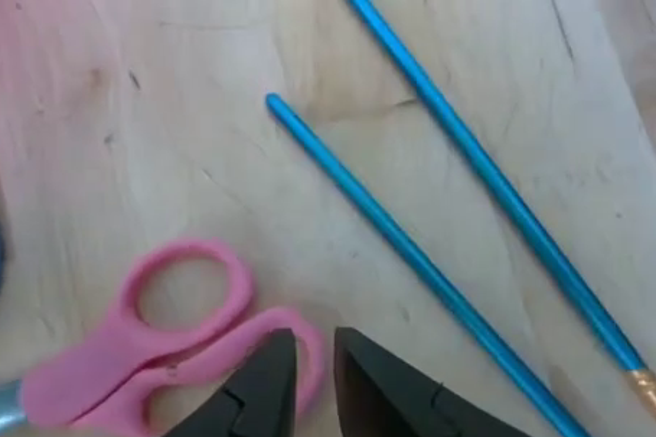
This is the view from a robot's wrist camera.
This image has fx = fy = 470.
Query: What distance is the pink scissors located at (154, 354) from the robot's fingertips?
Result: About 1.7in
